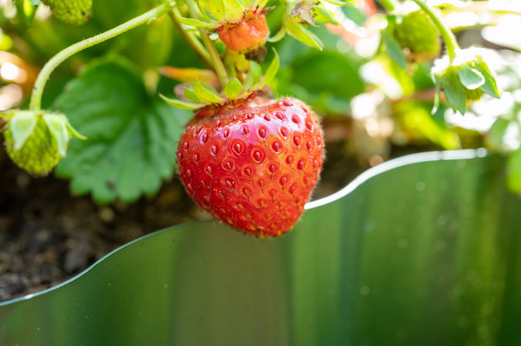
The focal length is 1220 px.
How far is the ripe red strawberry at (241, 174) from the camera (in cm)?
25.6
